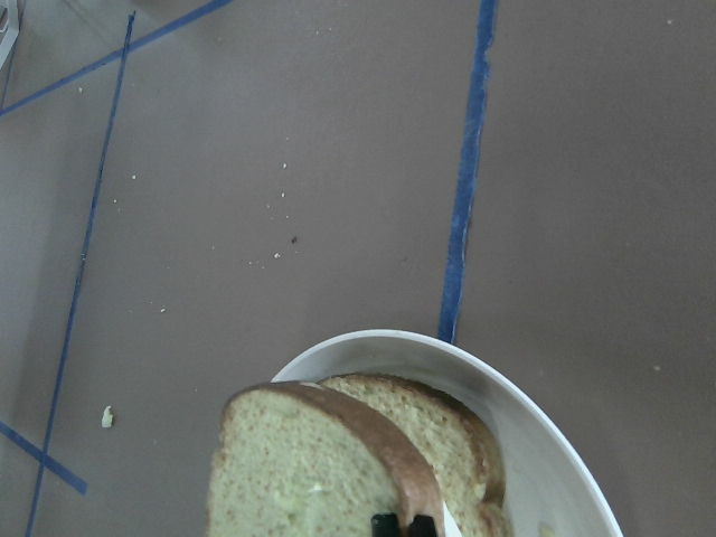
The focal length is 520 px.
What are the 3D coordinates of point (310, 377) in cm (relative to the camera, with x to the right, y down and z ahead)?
(-2.3, 5.2, 24.3)

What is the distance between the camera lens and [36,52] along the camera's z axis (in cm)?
71.6

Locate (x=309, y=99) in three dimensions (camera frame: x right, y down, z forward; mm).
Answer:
(-31, -105, 325)

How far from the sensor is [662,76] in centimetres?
19.6

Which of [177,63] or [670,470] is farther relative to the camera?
[177,63]

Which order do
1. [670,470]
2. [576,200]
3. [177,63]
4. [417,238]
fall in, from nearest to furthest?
[670,470] < [576,200] < [417,238] < [177,63]

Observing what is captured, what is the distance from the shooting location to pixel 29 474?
48.5cm

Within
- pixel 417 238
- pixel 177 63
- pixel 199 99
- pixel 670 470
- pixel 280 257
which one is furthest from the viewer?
pixel 177 63

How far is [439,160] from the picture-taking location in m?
0.25

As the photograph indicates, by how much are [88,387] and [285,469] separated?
34.9 cm

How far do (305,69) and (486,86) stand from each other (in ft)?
0.44

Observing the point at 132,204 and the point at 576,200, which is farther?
the point at 132,204

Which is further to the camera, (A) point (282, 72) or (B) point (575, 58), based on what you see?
(A) point (282, 72)

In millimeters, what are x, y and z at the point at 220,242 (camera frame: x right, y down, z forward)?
(-96, -17, 358)

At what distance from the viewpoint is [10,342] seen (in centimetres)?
58.1

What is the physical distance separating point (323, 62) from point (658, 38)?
0.620ft

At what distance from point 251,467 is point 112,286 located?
33.3cm

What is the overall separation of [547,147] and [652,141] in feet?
0.13

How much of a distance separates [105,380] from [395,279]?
296 millimetres

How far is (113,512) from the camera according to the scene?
383 mm

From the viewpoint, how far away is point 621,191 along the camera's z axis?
198 mm

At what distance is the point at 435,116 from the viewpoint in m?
0.26

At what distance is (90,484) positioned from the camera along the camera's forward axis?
41.3 cm
